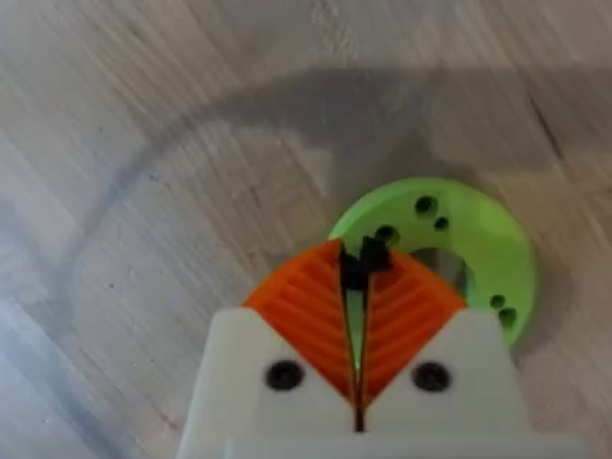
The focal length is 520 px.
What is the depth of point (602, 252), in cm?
22.8
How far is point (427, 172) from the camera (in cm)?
21.8
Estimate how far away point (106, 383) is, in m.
0.231
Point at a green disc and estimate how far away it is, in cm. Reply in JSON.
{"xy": [420, 213], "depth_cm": 21.0}
